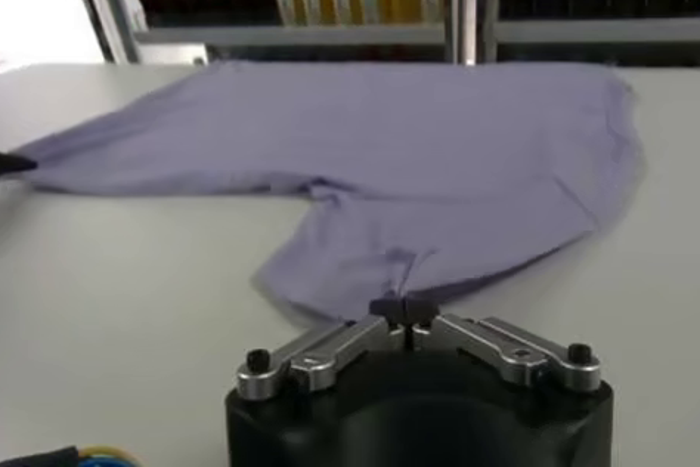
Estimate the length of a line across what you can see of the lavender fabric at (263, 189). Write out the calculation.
Physical size: about 50.0 cm
Opposite edges: (38, 188), (626, 191)
Size in pixels = sqrt((626 - 38)^2 + (191 - 188)^2) = 588 px
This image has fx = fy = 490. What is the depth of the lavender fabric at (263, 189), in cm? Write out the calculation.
Distance from the camera = focal length * physical size / size in pixels = 490 * 50.0 / 588 = 41.7 cm
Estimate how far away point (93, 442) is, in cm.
22.4
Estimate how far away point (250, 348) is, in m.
0.264
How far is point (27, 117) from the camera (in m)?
0.600
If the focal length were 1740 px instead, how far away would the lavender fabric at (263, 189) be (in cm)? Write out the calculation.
Distance from the camera = focal length * physical size / size in pixels = 1740 * 50.0 / 588 = 148.0 cm
